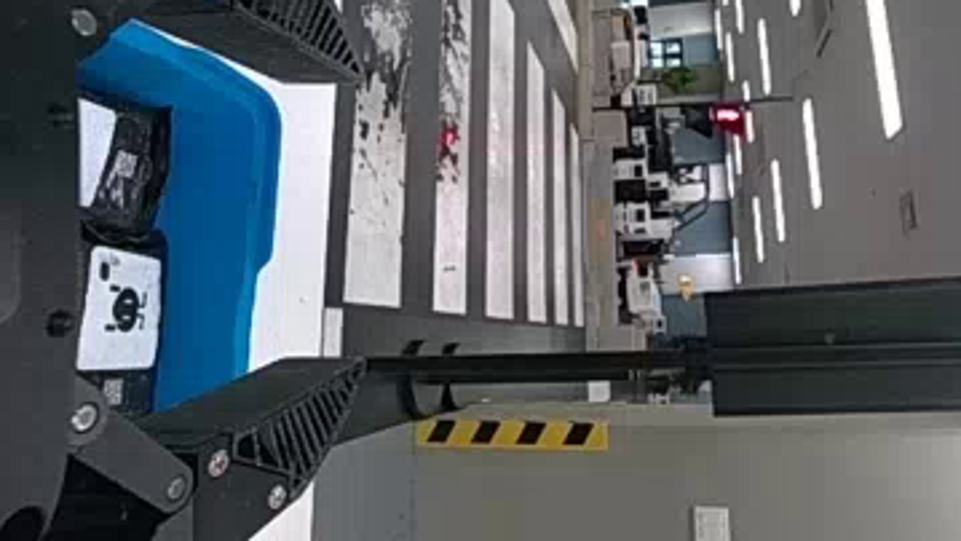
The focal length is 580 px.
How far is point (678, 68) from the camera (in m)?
7.471
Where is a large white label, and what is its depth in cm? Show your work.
Location: (124, 274)
Endpoints: (115, 369), (130, 252)
Apparent size = √((130 − 115)² + (369 − 252)²) = 118 px
Physical size ≈ 6.6 cm
Depth = focal length × physical size / apparent size = 580 × 6.6 / 118 = 32.4 cm
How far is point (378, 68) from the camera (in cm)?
225.2
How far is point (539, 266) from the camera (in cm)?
454.5
